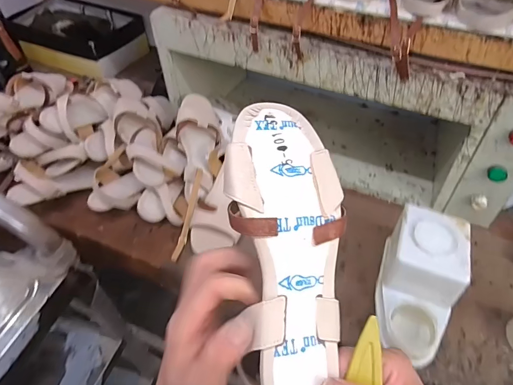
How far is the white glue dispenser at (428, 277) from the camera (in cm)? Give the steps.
Endpoints: (465, 221), (416, 368)
Real size ≈ 22.7 cm
Size in pixels = √((465 - 416)² + (368 - 221)²) = 155 px
Focal length ≈ 350 px
Distance = focal length · real size / size in pixels = 350 · 22.7 / 155 = 51.3 cm
